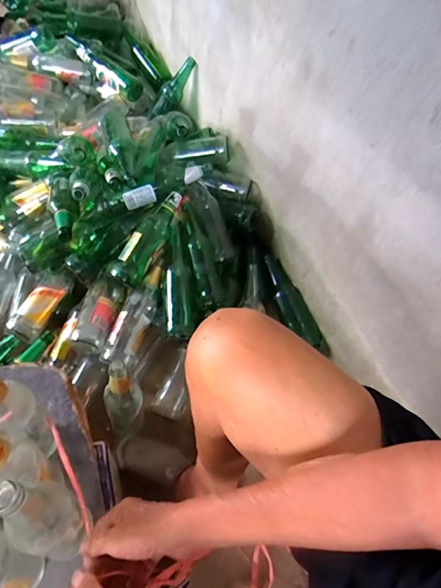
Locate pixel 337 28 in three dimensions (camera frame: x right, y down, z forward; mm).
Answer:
(186, -425, 628)

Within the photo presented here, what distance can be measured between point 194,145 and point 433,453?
973 mm

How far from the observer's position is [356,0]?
0.572 m

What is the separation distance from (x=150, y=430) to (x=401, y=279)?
0.565 m

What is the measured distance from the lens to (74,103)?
4.337ft

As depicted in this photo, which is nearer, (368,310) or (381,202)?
(381,202)

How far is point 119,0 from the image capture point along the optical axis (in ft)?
5.635

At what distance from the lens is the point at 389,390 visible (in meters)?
0.804

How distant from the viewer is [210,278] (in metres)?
0.924

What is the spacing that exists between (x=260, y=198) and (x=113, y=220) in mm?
388

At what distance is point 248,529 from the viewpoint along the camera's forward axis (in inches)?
14.90

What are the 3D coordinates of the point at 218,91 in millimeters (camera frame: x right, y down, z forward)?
(-4, -560, 1090)

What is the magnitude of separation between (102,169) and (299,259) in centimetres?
52.4

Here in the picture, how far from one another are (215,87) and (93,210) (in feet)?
1.614

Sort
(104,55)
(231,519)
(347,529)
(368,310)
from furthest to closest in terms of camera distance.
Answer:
(104,55) > (368,310) > (231,519) > (347,529)

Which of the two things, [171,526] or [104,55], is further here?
[104,55]

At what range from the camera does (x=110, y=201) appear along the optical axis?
3.093ft

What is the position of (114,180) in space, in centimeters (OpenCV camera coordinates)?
(-23.6, -25.4, 87.7)

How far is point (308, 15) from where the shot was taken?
0.670 metres

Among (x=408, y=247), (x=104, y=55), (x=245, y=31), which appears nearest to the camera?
(x=408, y=247)

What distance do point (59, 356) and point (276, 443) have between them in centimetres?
61.5

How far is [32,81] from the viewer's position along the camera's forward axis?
1.232 meters

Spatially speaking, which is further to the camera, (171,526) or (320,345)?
(320,345)
